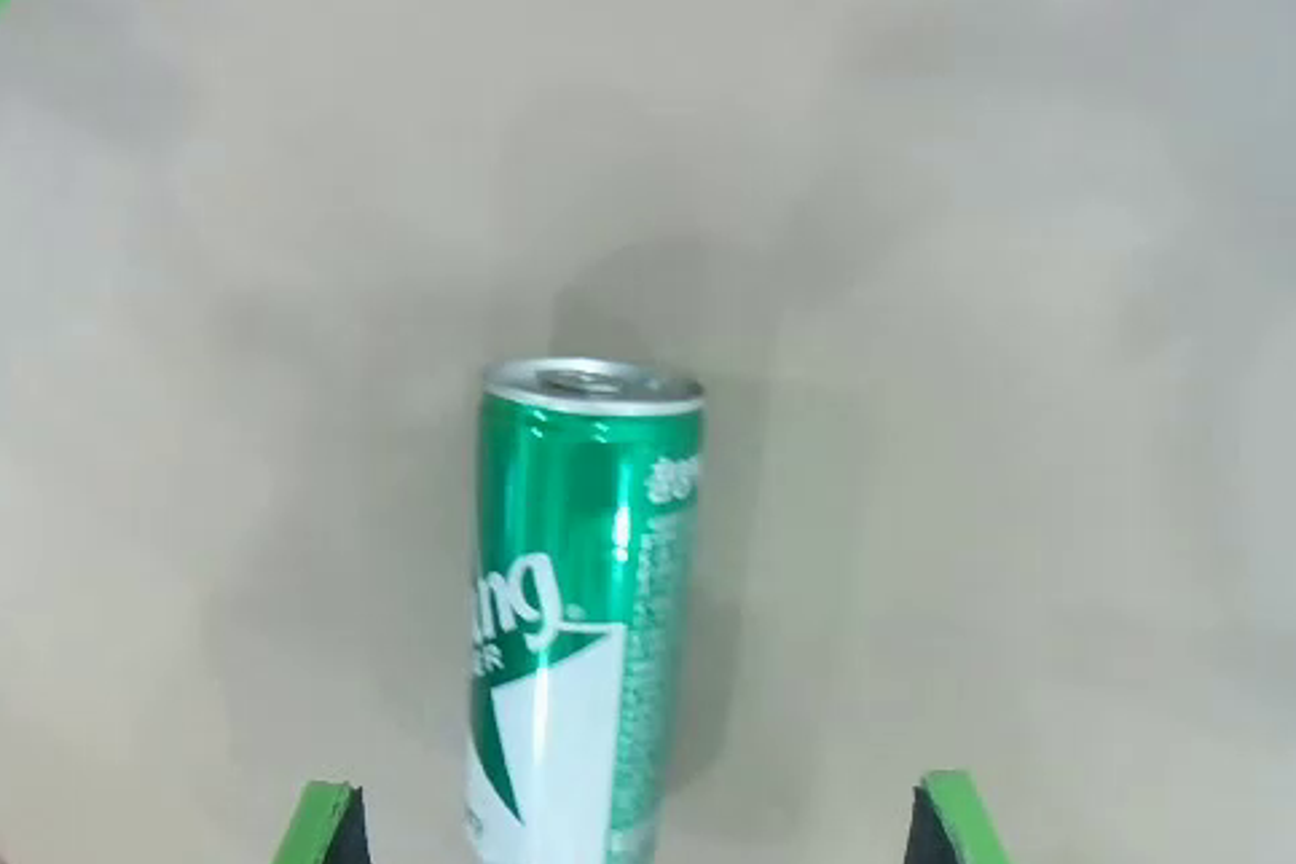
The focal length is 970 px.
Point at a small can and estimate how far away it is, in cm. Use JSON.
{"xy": [588, 441], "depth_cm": 20.1}
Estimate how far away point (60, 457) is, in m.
0.295
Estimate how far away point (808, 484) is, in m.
0.241
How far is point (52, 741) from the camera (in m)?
0.338
